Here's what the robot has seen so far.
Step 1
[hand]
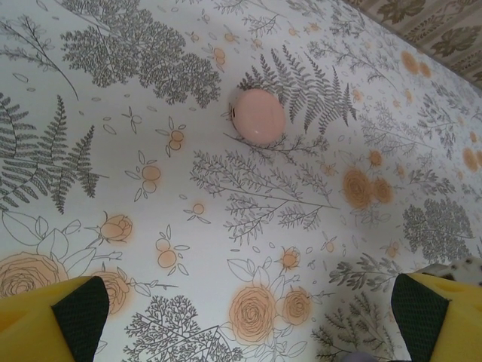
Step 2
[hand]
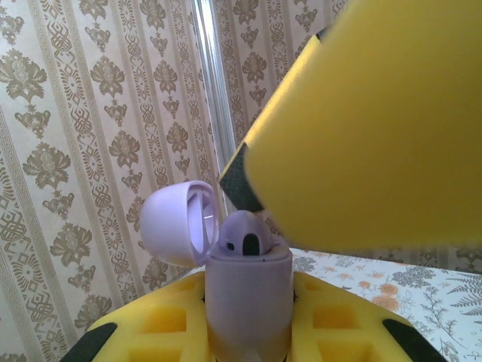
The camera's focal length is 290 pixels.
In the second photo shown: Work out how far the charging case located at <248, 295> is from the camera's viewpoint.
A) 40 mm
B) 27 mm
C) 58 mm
C) 58 mm
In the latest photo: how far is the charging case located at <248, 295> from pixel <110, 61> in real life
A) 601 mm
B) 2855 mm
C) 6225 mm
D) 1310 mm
A) 601 mm
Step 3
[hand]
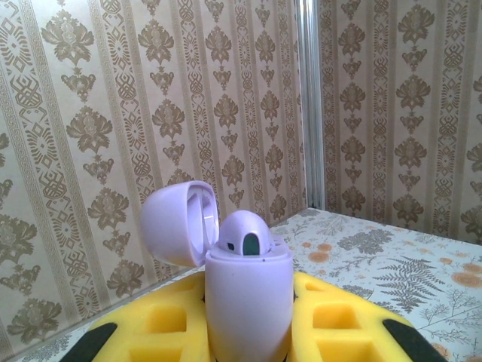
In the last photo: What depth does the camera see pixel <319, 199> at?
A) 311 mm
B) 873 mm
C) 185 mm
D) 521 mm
B) 873 mm
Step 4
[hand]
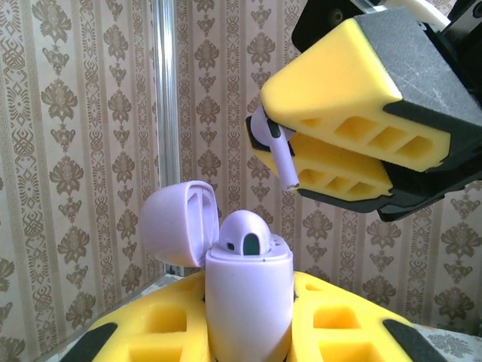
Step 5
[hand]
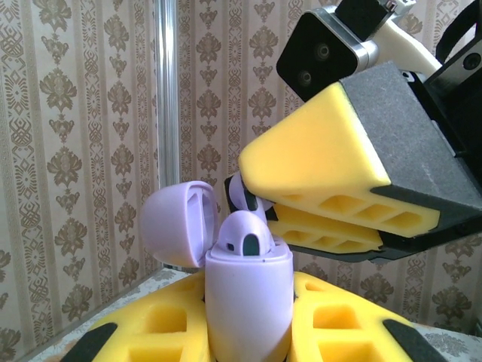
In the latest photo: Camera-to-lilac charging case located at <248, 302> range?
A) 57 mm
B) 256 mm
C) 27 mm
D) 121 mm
A) 57 mm
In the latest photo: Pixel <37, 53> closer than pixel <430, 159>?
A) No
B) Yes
A) No
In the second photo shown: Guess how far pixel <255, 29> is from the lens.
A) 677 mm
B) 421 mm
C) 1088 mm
A) 677 mm
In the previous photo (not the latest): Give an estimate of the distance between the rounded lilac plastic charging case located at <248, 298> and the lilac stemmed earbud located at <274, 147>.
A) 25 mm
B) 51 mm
B) 51 mm
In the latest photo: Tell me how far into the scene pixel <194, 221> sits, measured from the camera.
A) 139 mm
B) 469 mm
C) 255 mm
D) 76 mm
D) 76 mm
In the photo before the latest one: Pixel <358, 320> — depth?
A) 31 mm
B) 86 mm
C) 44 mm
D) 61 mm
D) 61 mm
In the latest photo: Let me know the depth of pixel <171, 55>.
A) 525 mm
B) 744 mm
B) 744 mm
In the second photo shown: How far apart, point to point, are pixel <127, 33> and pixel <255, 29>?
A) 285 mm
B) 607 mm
A) 285 mm
